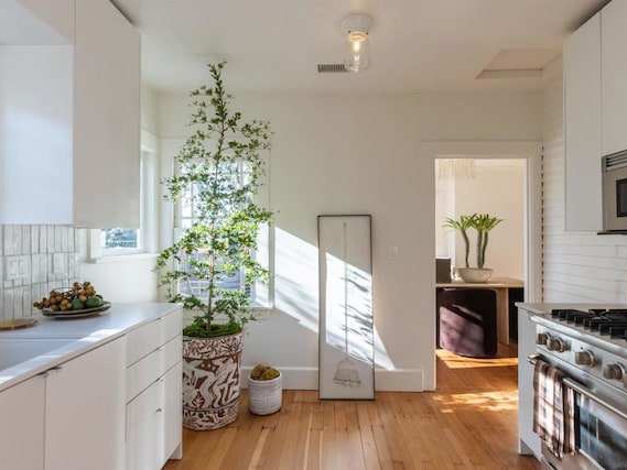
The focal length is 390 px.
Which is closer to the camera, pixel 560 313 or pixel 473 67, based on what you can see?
pixel 560 313

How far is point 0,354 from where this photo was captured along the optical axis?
1.54 m

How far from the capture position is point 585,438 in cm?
158

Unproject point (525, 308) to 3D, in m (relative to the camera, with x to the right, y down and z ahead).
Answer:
(1.21, 0.42, 2.21)

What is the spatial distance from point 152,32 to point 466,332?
3937 mm

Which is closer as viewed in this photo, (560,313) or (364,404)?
(560,313)

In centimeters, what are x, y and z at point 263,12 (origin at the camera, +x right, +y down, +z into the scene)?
(-27, -123, 214)

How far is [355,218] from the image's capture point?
3321mm

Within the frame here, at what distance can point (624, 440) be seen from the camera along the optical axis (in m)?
1.39

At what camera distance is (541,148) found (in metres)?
3.31

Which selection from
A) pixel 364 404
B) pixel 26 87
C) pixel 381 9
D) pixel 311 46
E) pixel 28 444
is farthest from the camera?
pixel 364 404

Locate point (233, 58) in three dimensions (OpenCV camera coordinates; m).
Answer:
(-0.56, -1.23, 2.71)

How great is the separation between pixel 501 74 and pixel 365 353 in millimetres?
2486

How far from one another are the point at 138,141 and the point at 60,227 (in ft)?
2.15

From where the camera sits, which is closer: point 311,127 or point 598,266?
point 598,266

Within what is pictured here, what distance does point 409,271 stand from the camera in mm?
3346

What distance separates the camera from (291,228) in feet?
11.1

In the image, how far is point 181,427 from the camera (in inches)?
90.6

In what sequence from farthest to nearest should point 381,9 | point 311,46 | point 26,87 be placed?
1. point 311,46
2. point 381,9
3. point 26,87

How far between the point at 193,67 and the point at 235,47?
48 cm

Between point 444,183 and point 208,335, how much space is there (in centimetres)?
431

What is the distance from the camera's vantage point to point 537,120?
3.32 metres

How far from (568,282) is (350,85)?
7.45 ft
